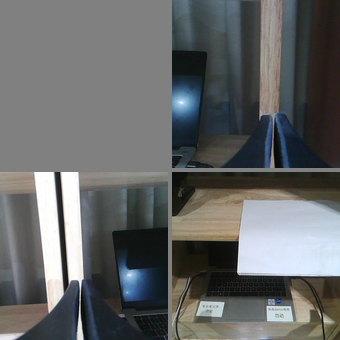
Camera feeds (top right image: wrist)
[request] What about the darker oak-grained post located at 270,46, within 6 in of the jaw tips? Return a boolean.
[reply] True
